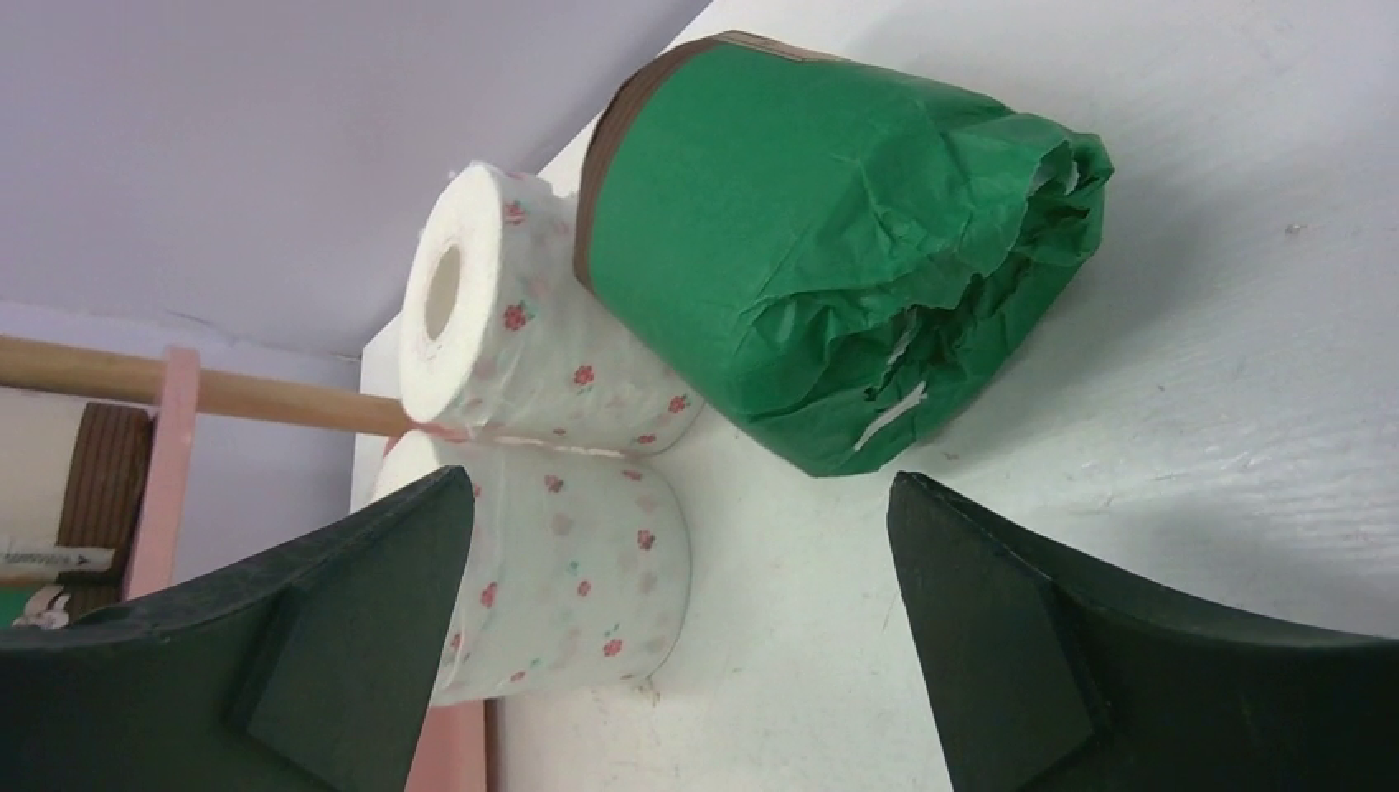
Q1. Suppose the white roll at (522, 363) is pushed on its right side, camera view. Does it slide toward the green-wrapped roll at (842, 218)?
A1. no

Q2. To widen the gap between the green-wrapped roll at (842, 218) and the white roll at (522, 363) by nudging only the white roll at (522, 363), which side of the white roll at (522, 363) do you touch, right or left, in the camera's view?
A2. right

